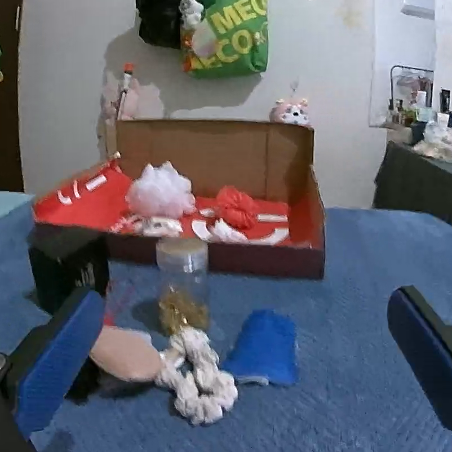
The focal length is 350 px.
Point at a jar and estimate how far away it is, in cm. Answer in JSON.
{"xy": [182, 258], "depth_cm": 24.7}
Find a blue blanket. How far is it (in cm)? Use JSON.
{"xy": [345, 449], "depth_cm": 15.7}
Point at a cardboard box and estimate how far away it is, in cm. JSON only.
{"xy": [264, 159], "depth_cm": 58.9}
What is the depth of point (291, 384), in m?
0.215
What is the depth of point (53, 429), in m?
0.153
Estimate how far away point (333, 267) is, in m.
0.388
